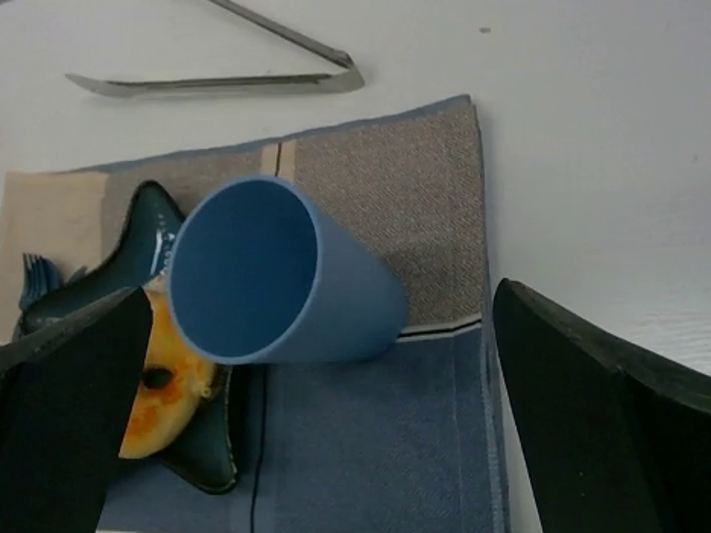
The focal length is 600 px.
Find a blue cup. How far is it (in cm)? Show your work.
Location: (272, 283)
Edge pixels: (168, 272), (384, 266)
Apparent size = √((384 - 168)² + (272 - 266)²) = 216 px
True size ≈ 11.2 cm
Distance from the camera = focal length × true size / apparent size = 600 × 11.2 / 216 = 31.1 cm
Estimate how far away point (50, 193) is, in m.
0.513
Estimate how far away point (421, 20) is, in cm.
43.9
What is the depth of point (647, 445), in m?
0.076
